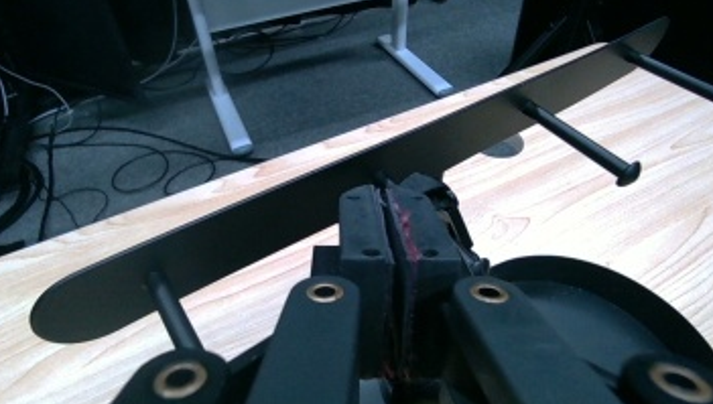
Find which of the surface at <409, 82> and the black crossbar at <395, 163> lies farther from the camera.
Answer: the surface at <409, 82>
